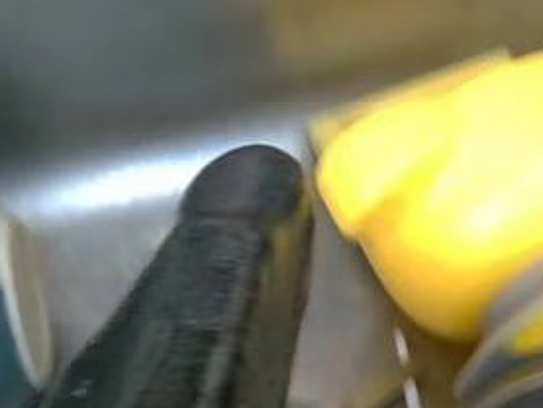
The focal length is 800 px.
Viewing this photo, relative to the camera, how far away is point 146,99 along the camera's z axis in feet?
0.994

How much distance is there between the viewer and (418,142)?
8.42 inches

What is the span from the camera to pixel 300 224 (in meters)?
0.094

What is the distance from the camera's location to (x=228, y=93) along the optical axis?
1.015ft

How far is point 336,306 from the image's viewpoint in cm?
28.2

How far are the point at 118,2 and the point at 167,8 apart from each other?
0.016 m

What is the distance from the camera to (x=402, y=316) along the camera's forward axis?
10.58 inches

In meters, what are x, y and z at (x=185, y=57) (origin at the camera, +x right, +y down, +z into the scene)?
(-0.031, -0.054, 0.293)

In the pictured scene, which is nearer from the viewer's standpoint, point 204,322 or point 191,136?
point 204,322

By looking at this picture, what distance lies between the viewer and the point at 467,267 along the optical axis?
0.215 metres

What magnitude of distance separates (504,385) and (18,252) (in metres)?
0.151

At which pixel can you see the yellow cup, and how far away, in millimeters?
(483,163), 209 millimeters

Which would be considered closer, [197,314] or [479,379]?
[197,314]

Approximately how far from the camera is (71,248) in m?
0.309

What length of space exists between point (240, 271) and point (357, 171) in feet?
0.484

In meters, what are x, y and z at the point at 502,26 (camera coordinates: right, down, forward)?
(0.094, -0.073, 0.309)

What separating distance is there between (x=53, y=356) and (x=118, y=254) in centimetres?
4.3
